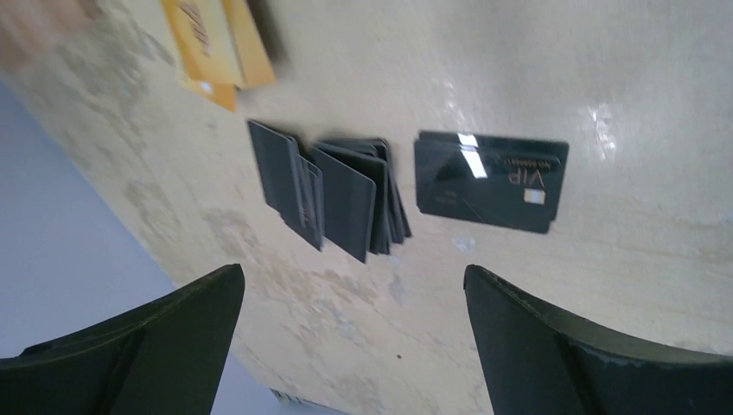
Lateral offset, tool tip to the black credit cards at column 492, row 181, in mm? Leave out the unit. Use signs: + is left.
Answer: -81
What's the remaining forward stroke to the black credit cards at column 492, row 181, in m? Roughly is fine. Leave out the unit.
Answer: 0.08
